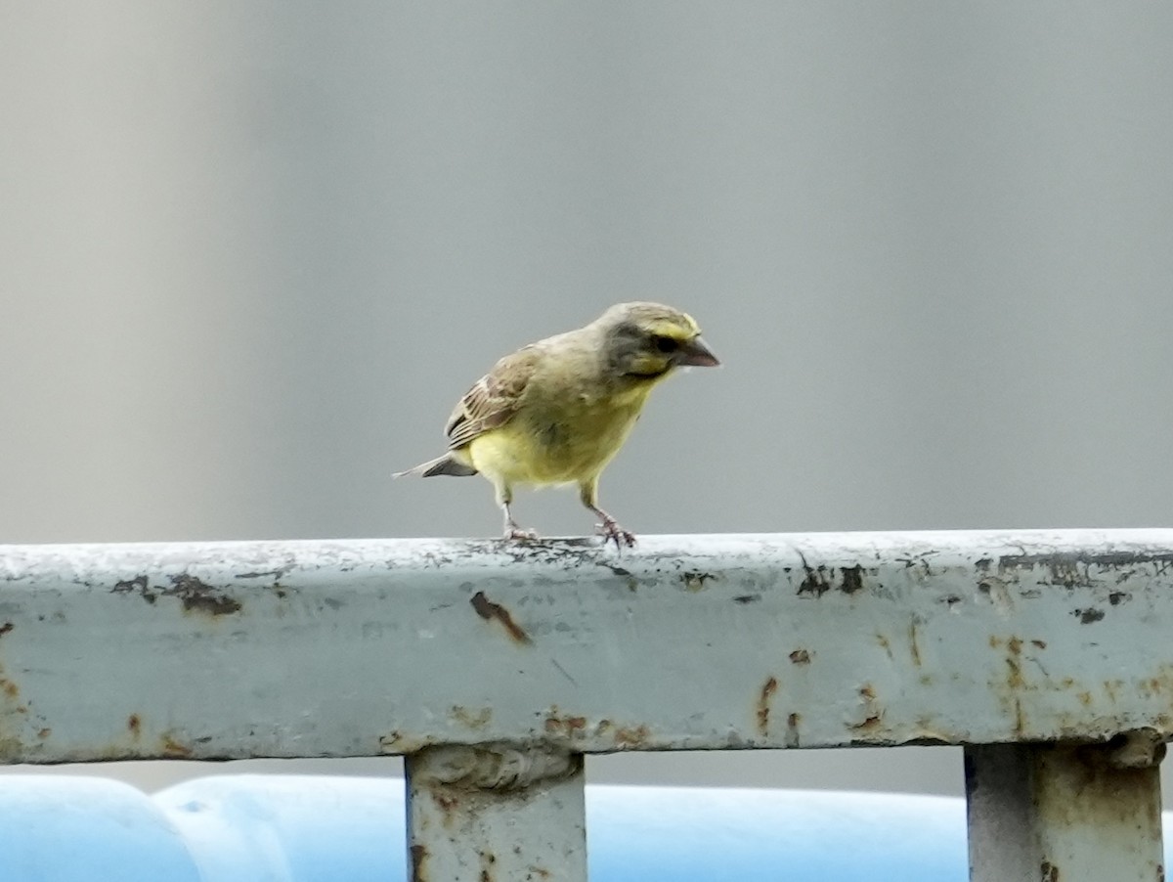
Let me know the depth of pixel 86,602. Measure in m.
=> about 0.415 meters
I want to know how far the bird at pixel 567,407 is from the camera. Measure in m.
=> about 0.712 meters
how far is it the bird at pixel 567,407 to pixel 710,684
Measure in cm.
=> about 29.1 centimeters
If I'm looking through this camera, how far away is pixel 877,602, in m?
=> about 0.431 meters
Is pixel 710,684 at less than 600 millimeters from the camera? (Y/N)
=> Y
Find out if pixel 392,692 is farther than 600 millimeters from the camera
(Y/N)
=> N
